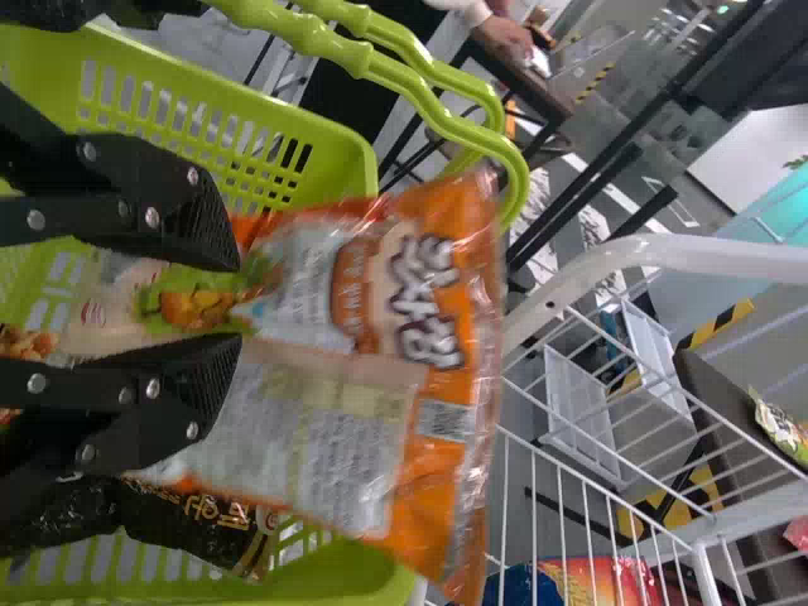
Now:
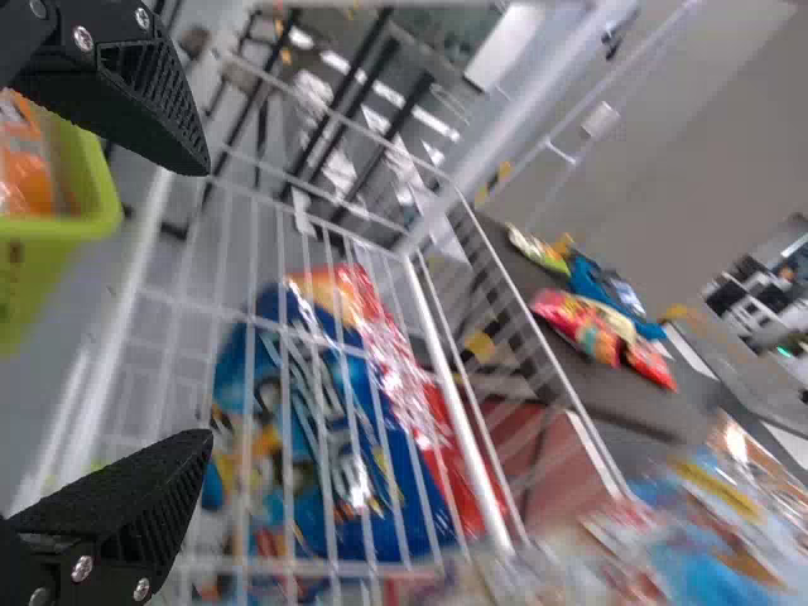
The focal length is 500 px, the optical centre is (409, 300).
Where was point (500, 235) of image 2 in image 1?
[740, 407]
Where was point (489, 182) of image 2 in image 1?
[718, 317]
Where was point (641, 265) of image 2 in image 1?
out of view
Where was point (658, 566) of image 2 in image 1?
out of view
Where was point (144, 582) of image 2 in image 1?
on the gripper
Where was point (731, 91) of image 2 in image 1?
out of view
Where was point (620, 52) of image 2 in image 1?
out of view
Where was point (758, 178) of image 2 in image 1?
out of view
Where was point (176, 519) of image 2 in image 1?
on the gripper
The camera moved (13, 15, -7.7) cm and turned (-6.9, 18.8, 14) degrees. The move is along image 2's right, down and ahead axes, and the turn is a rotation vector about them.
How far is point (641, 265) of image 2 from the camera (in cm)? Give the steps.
In image 1: out of view, so can't triangulate
Depth ≈ 196.3 cm
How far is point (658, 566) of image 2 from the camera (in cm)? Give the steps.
In image 1: out of view, so can't triangulate
Depth ≈ 17.7 cm
